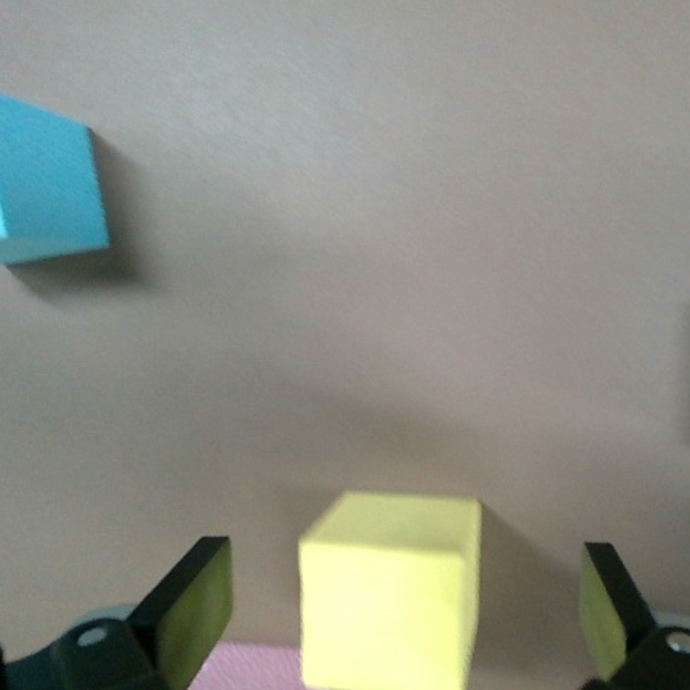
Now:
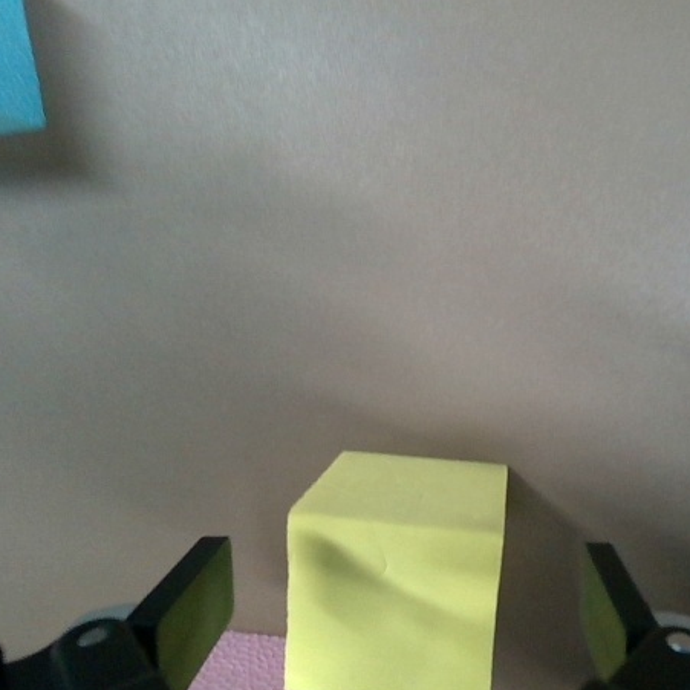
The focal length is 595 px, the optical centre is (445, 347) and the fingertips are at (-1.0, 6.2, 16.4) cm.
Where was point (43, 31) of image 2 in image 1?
[108, 175]
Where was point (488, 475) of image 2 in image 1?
[463, 508]
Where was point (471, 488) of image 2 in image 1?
[449, 520]
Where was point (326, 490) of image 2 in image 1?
[330, 523]
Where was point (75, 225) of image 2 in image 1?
[131, 319]
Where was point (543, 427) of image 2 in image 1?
[507, 467]
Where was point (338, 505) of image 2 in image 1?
[340, 537]
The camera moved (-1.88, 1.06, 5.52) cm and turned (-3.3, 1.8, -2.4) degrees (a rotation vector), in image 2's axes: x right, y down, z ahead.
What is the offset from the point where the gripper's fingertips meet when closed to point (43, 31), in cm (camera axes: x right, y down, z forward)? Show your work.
Same point in image 1: (108, 175)
Lens distortion: small
With the camera's turn undone = (108, 175) rotated by (3.3, -1.8, 2.4) degrees = (85, 119)
Disparity in y = 119 - 31 = 88 px
Pixels from centre = 119 - 347 = -228 px
Depth = (focal length × move down - pixels from centre × move ahead) / disparity = (595 × 1.06 - (-228) × 5.52) / 88 = (630.7 - (-1258.56)) / 88 = 1889.26 / 88 = 21.5 cm
Right of the camera ≈ -14.7 cm
Down from the camera ≈ -11.6 cm
From the fingertips = (right, down, depth) - fingertips = (-14.7, -11.6, 21.5) - (-1.0, 6.2, 16.4) = (-13.7, -17.8, 5.1) cm
Between the fingers? no
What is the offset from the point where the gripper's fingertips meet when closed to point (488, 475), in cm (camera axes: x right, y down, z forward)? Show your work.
Same point in image 1: (463, 508)
Lens distortion: small
With the camera's turn undone = (463, 508) rotated by (3.3, -1.8, 2.4) degrees = (438, 472)
Disparity in x = 438 - 488 = -50 px
Pixels from centre = 438 - 445 = -7 px
Depth = (focal length × move right - pixels from centre × move ahead) / disparity = (595 × (-1.88) - (-7) × 5.52) / (-50) = (-1118.6 - (-38.64)) / (-50) = -1079.96 / (-50) = 21.6 cm
Right of the camera = (x - centre x) × depth / focal length = (488 - 445) × 21.6 / 595 = 1.6 cm
Down from the camera = (y - centre y) × depth / focal length = (475 - 347) × 21.6 / 595 = 4.6 cm
From the fingertips = (right, down, depth) - fingertips = (1.6, 4.6, 21.6) - (-1.0, 6.2, 16.4) = (2.6, -1.6, 5.2) cm
Between the fingers? no
